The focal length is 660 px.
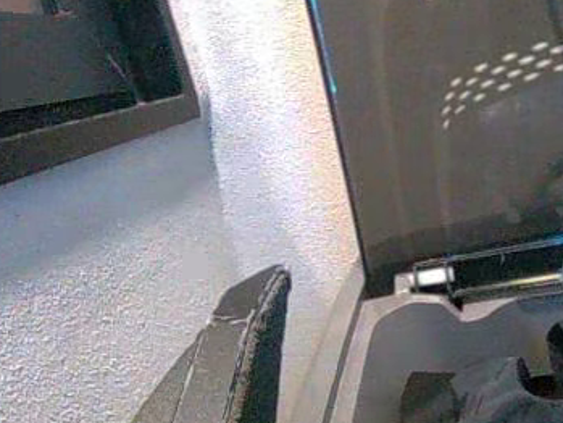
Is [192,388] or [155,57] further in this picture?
[155,57]

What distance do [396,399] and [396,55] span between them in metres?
0.249

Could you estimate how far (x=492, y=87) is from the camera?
1.553ft

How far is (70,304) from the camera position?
1.517 ft

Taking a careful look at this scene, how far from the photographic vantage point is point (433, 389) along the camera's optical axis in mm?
377

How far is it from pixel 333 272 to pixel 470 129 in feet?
0.998

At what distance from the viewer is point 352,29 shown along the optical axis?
1.613 feet

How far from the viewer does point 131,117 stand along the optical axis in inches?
22.26

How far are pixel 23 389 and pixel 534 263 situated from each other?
35.8cm

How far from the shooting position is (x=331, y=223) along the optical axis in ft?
2.406

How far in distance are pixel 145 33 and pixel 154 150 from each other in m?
0.122

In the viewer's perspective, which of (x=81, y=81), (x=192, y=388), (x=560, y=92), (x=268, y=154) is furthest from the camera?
(x=268, y=154)

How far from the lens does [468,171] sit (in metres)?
0.495

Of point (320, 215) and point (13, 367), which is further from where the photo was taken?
point (320, 215)

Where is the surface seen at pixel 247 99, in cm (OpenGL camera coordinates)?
(-3.6, 12.2, -71.0)

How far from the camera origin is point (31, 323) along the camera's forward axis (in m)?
0.424

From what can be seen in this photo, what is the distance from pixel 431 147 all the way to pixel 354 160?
61mm

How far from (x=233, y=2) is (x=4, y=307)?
0.413 meters

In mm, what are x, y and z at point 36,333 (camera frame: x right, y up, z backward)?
(-153, -76, -425)

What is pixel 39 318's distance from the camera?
0.431m

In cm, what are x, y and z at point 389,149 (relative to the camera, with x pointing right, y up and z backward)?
(8.4, 4.9, -50.5)

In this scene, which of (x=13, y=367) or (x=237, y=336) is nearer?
(x=237, y=336)

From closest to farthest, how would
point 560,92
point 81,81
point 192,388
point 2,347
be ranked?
point 192,388 → point 2,347 → point 560,92 → point 81,81
